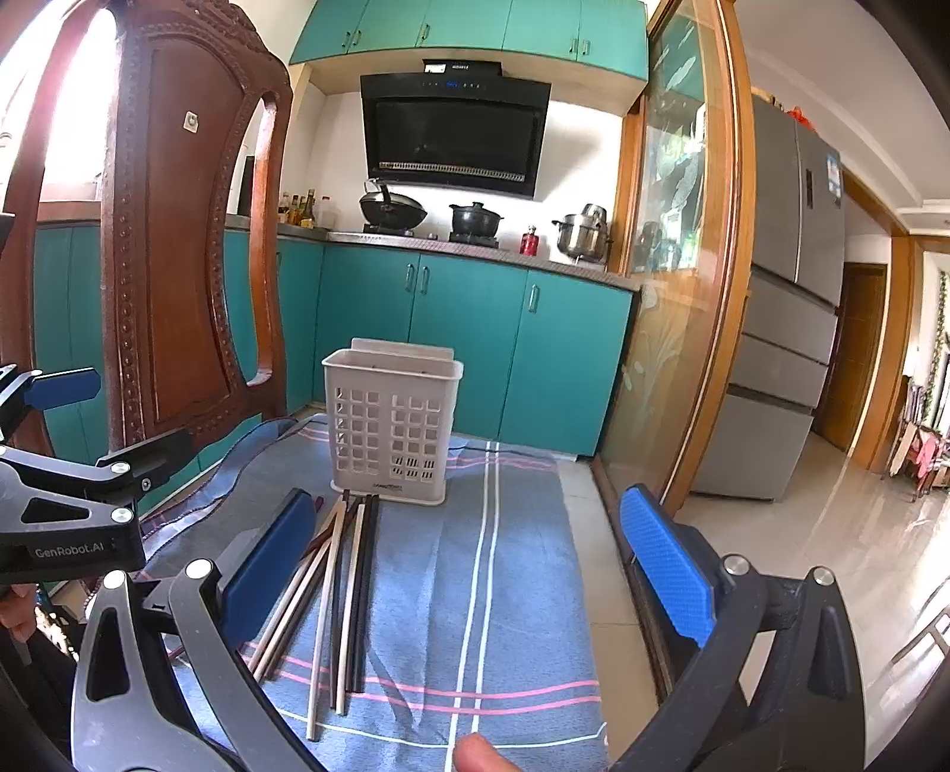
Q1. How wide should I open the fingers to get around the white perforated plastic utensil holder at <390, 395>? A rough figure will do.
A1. About 13 centimeters.

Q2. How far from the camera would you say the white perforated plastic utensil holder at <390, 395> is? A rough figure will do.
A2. About 36 centimeters.

